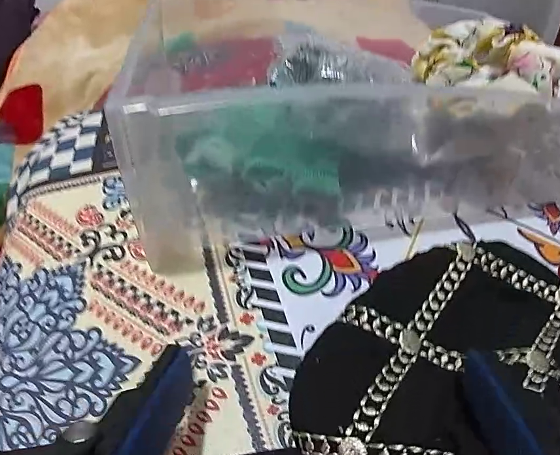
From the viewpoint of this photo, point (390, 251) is 0.178 meters away.
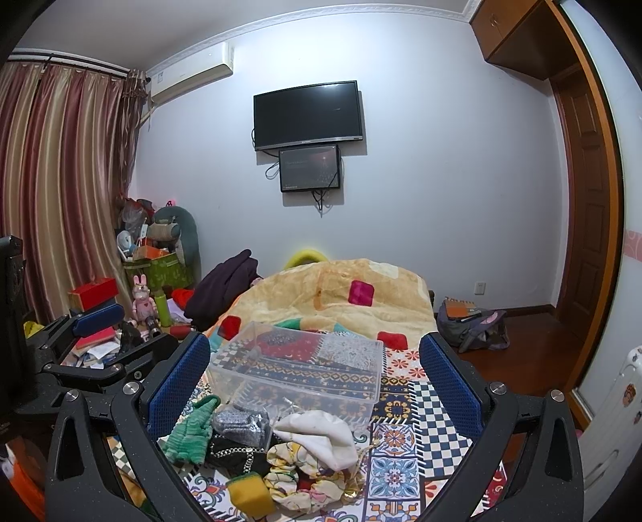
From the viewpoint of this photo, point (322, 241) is 1.691 meters away.
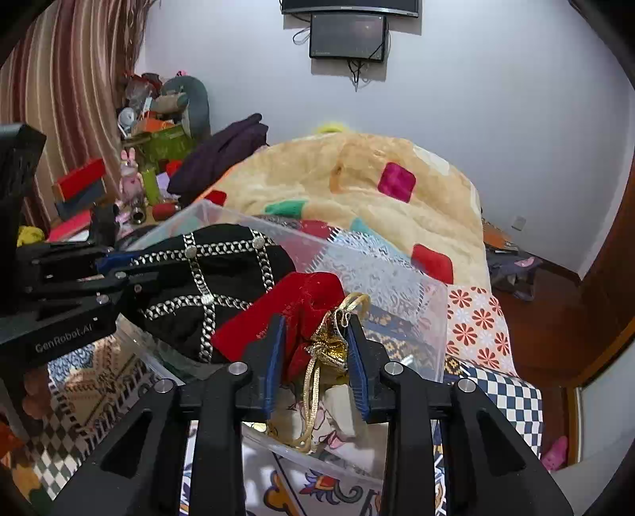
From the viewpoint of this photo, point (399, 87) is 0.983 meters away.
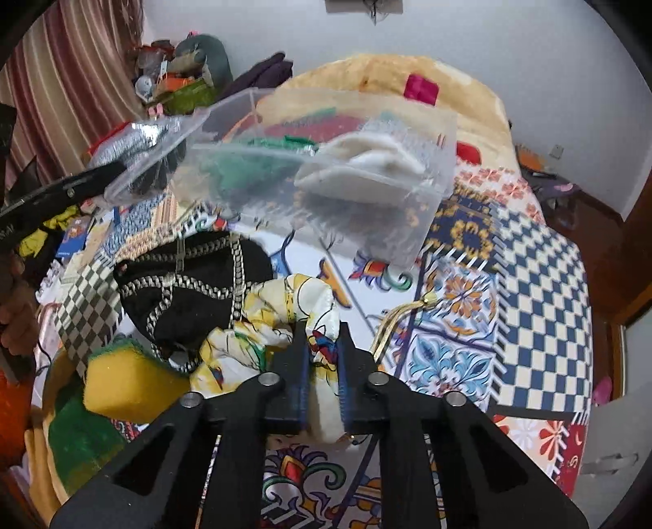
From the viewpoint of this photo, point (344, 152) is 0.177 meters away.
